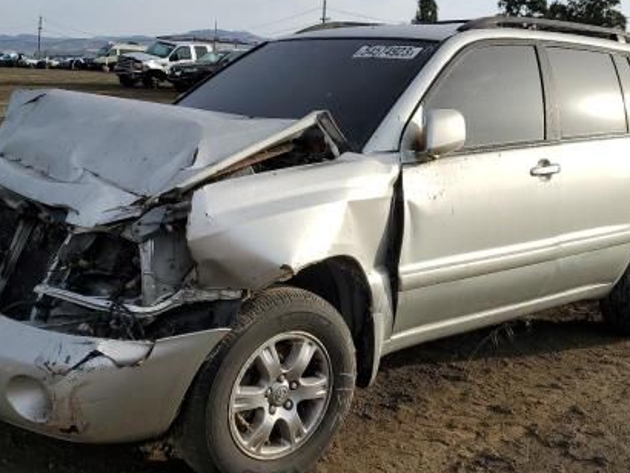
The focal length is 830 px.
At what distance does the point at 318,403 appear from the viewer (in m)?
3.28

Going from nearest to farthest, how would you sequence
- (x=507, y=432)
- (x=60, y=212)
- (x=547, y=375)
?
1. (x=60, y=212)
2. (x=507, y=432)
3. (x=547, y=375)

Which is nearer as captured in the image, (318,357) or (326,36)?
(318,357)

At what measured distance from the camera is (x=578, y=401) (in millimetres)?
4156

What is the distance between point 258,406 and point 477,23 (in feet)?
7.31

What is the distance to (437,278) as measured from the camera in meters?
3.71

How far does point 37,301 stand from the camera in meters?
2.93

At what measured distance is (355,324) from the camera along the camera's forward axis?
3.51 metres

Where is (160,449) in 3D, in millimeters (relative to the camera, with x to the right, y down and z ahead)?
(-639, 881, 3438)

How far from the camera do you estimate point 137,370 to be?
2.72 meters

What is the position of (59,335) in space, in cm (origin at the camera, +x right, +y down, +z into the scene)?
(-84, 33, 274)

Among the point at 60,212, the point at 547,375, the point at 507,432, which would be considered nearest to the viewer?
the point at 60,212

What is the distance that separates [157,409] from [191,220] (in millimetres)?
652

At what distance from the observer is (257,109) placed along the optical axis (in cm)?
411

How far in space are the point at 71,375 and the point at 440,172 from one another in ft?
5.96

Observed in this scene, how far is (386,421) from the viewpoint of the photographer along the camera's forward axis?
12.6 feet

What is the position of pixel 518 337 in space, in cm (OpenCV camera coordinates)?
(124, 61, 507)

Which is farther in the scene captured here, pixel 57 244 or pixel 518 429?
pixel 518 429

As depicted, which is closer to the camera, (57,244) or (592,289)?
(57,244)

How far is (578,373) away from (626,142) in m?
1.34

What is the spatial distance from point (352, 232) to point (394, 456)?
987 millimetres

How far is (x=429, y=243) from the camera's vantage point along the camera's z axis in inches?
143

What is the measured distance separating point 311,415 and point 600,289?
230 centimetres
